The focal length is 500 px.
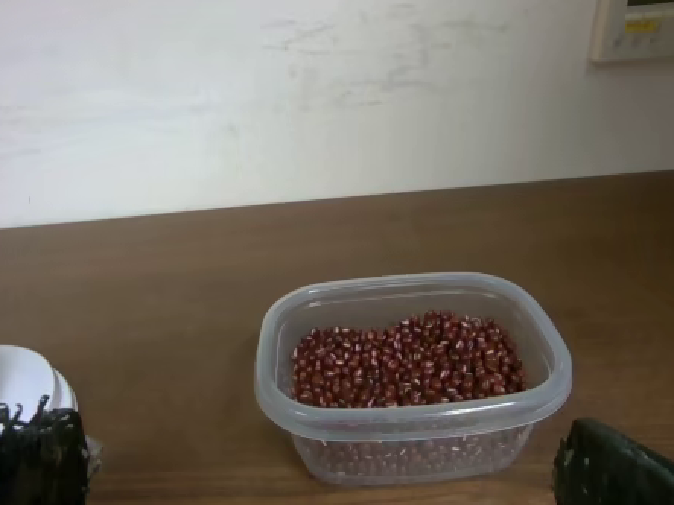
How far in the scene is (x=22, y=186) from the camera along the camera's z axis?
0.59 m

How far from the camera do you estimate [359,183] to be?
623 millimetres

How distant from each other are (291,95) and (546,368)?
1.394ft

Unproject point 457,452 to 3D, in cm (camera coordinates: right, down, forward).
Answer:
(6.1, 10.2, 25.0)

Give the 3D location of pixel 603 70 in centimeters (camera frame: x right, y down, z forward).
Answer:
(30.9, -21.1, 57.7)

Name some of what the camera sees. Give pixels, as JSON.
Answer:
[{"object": "clear tub", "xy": [410, 379]}]

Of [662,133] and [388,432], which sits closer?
[388,432]

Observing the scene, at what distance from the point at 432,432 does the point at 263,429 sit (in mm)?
131

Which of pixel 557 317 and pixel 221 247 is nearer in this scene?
pixel 557 317

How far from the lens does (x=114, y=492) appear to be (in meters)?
0.28

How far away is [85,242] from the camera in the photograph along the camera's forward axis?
566 mm

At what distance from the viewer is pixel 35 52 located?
1.728ft

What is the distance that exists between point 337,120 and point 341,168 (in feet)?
0.19

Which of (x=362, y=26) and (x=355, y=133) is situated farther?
(x=355, y=133)

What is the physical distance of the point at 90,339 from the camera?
406 mm

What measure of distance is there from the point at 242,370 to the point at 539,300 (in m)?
0.25

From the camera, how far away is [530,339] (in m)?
0.28

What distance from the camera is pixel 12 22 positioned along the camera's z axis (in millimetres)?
512
